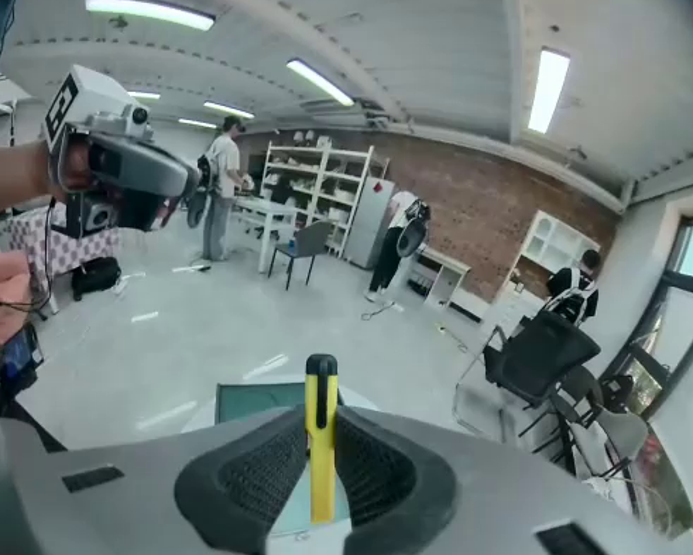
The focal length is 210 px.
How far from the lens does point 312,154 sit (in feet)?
16.022

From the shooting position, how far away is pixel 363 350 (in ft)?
6.258

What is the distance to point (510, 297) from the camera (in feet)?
9.115

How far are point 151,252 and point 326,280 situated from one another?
2.602 metres

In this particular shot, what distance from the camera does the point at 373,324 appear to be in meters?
2.412

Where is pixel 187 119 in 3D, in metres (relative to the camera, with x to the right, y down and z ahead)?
(-4.671, -5.060, 4.778)

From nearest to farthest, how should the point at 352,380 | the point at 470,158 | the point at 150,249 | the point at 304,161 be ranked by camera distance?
the point at 352,380, the point at 150,249, the point at 470,158, the point at 304,161

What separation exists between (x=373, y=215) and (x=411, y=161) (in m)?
1.416

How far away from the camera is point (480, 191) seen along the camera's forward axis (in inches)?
133.81

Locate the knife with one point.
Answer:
(321,431)

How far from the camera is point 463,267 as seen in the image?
3.363 m

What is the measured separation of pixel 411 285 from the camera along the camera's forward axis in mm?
4207

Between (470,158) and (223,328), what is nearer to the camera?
(223,328)

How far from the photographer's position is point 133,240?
2412 millimetres

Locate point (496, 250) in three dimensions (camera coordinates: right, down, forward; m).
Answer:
(2.582, -0.502, 3.383)

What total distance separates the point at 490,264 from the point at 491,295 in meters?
0.547

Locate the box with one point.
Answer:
(254, 400)

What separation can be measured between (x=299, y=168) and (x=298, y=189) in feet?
1.662

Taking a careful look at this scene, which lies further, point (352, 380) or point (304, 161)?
point (304, 161)
